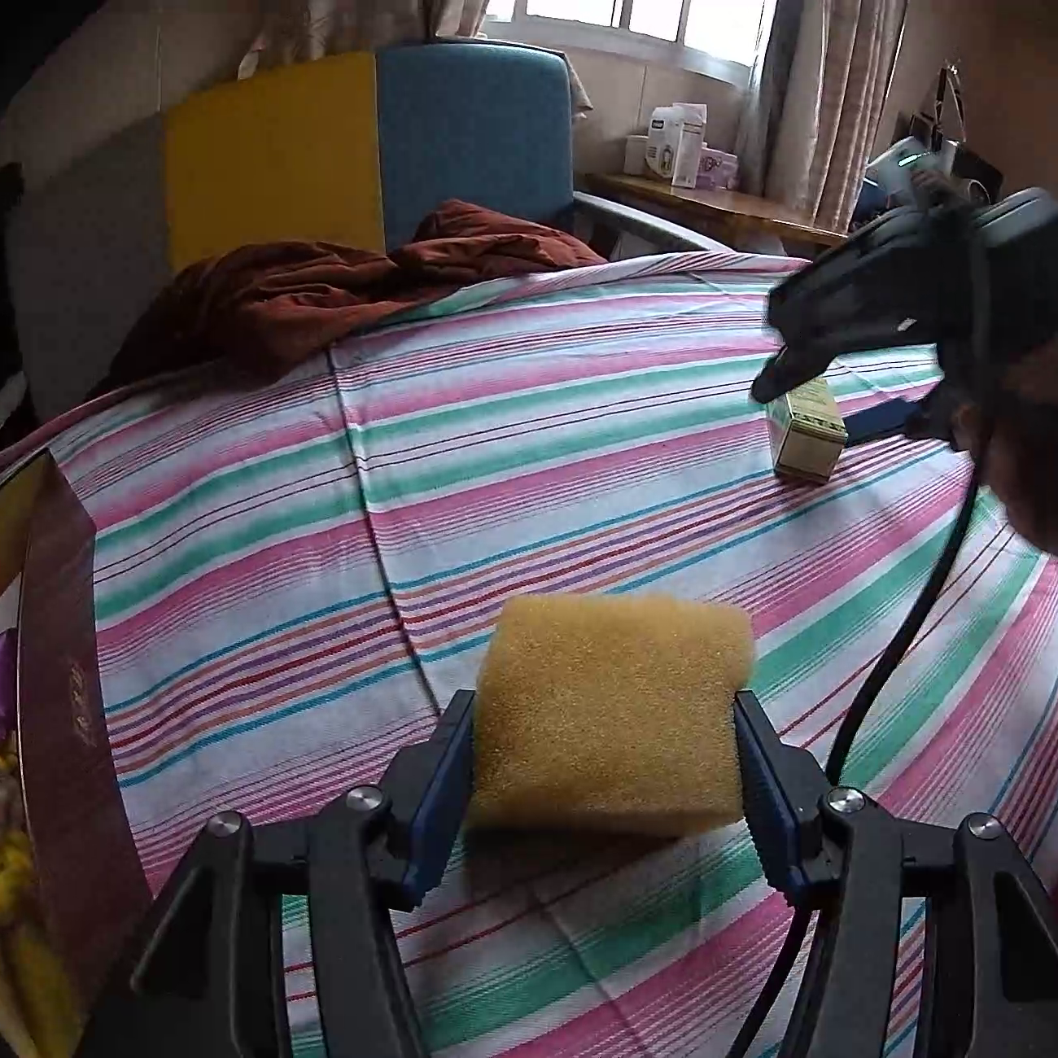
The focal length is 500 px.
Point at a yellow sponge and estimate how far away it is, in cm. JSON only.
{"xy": [611, 717], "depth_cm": 10.7}
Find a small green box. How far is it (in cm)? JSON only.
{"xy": [806, 436], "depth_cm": 21.9}
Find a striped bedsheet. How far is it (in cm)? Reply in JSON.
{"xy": [524, 456], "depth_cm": 21.7}
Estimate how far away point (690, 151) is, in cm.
86.9
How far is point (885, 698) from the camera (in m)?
0.154
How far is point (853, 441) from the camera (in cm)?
24.0
